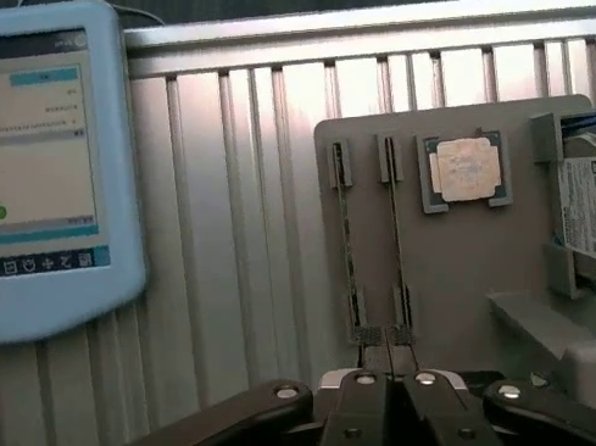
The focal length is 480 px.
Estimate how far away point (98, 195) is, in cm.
32.7
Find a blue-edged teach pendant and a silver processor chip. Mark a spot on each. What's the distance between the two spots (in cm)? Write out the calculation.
Blue-edged teach pendant: at (28, 163), depth ≈ 32.8 cm
Silver processor chip: at (466, 172), depth ≈ 34.1 cm
Difference in the image plane ≈ 30.4 cm
Depth difference = 34.1 - 32.8 = 1.3 cm
Total distance = √(difference in the image plane² + depth difference²) = √(30.4² + 1.3²) = 30.4 cm
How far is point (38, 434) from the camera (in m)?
0.360
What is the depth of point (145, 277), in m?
0.331
